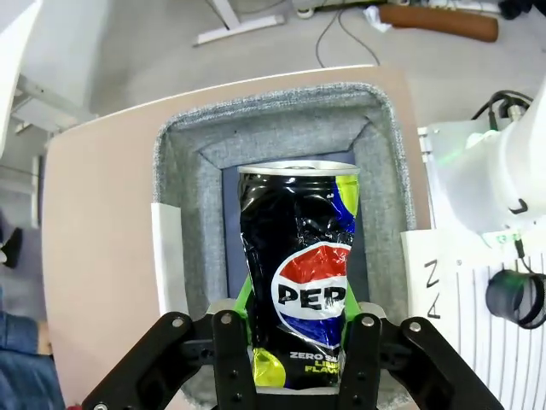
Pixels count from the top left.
For the point at (450, 80) versus the point at (207, 125), the deeper object is the point at (450, 80).
For the point at (444, 359) versus the point at (460, 174), the deeper object is the point at (460, 174).
For the point at (55, 125) versus the point at (488, 67), the deeper object is the point at (55, 125).
The point at (450, 80) and the point at (460, 174) sit about 104.8 centimetres from each other.
The distance from the camera to the point at (218, 56) is 142.5 centimetres.
The vector from the point at (55, 125) to the point at (207, 125) has a length of 186.9 centimetres.
The Euclidean distance from the point at (444, 359) to the point at (488, 67) measures 157.1 centimetres.
